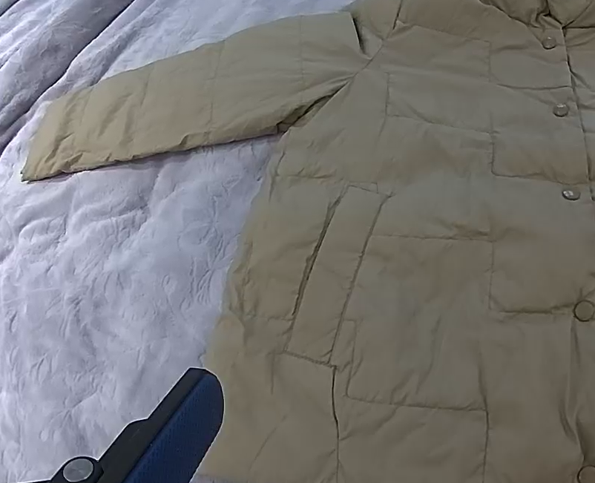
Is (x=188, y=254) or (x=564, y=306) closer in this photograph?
(x=564, y=306)

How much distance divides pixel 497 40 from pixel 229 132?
29.6 cm

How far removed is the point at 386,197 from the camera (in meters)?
0.36

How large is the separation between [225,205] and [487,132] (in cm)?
25.0

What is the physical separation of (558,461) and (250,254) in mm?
274

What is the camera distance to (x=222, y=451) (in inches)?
11.84

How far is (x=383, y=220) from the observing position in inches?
13.97

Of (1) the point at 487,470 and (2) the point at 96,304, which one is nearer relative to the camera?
(1) the point at 487,470

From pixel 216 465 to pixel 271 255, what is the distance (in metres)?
0.17

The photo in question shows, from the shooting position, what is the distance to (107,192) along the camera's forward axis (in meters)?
0.48

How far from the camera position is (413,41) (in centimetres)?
43.1

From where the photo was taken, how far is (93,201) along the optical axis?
0.48m

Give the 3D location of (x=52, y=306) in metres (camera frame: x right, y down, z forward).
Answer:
(-0.265, 0.066, 0.435)

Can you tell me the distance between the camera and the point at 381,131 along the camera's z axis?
1.299ft

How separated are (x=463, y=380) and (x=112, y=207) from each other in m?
0.39

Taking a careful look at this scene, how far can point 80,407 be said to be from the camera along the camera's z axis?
38.2 cm

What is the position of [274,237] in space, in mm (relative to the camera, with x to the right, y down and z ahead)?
(-19, -3, 369)

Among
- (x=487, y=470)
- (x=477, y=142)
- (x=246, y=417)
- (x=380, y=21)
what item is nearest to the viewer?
(x=487, y=470)

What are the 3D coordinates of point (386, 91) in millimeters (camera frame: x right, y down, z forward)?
(79, -141, 410)

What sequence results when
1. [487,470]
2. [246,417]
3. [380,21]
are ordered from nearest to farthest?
[487,470], [246,417], [380,21]

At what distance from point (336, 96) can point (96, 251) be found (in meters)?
0.29

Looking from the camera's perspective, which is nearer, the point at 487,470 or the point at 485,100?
the point at 487,470

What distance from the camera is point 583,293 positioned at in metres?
0.28
